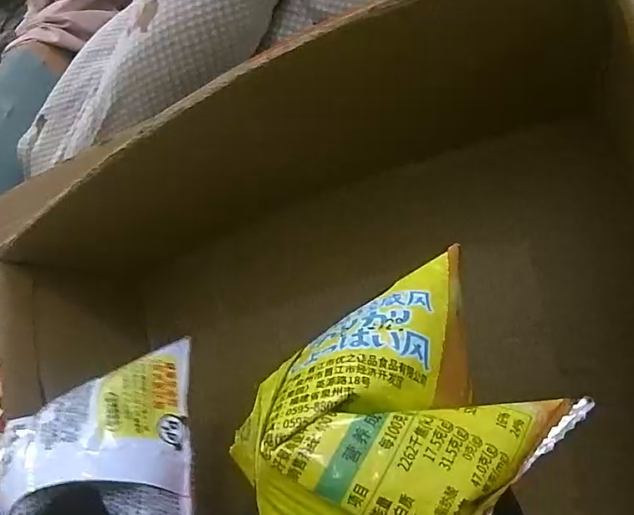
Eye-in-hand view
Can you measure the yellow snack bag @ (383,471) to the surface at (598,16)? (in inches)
Somewhere around 5.6 inches.

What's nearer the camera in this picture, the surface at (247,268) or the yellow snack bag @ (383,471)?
The yellow snack bag @ (383,471), it seems.

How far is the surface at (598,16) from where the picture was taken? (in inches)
Its depth is about 5.1 inches.

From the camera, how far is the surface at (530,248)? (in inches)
It's 7.7 inches away.

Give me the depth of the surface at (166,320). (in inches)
Roughly 11.5 inches.

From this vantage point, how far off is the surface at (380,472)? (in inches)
I'd say 3.1 inches.

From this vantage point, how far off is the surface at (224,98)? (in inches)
Somewhere near 6.3 inches.

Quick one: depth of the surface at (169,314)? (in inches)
Roughly 11.5 inches from the viewpoint.

